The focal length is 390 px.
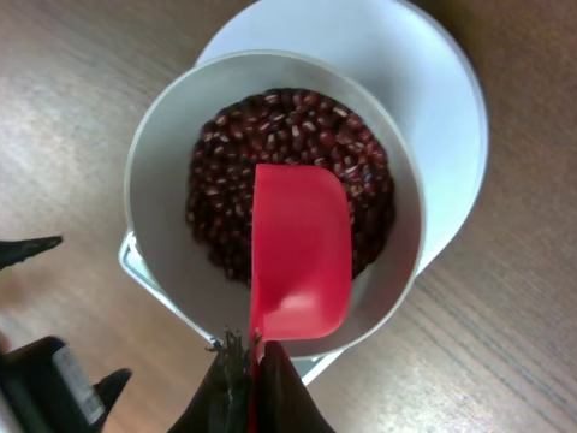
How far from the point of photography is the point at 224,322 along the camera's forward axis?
17.4 cm

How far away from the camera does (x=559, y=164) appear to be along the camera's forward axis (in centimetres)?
18.9

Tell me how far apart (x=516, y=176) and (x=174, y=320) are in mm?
235

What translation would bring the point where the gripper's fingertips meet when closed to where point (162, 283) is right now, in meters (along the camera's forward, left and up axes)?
(0.073, 0.048, 0.005)

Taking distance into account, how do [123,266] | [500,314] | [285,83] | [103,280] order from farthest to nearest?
[103,280], [123,266], [500,314], [285,83]

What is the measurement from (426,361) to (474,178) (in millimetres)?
122

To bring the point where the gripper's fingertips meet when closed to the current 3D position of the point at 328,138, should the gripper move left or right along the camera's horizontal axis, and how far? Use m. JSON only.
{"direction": "right", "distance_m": 0.023}

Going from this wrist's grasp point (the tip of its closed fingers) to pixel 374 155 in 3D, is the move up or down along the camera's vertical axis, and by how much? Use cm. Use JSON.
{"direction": "up", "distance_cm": 5.8}

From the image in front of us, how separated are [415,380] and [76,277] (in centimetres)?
26.2

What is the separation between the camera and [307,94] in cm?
15.8

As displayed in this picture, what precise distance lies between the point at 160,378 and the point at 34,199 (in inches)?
6.91

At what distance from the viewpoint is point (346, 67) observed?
167mm

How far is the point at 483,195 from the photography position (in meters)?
0.20

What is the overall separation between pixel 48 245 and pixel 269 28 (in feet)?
0.57

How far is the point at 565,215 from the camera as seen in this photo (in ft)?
0.64

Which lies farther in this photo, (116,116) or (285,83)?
(116,116)

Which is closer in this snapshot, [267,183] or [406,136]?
[267,183]

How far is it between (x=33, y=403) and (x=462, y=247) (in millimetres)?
202

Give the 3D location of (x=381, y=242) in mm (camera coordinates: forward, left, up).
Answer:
(160, -37, -10)

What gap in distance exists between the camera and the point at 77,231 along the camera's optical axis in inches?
11.44

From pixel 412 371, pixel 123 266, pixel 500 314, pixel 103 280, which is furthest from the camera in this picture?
pixel 103 280

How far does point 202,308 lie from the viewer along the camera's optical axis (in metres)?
0.17

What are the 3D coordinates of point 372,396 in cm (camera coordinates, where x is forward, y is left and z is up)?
(25.2, -5.3, -11.5)

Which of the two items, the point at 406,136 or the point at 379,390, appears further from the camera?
the point at 379,390

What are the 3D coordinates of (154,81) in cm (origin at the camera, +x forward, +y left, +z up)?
(23.8, 8.4, 8.5)

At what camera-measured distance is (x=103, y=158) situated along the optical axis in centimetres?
26.5

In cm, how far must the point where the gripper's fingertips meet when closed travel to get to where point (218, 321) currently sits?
8.3
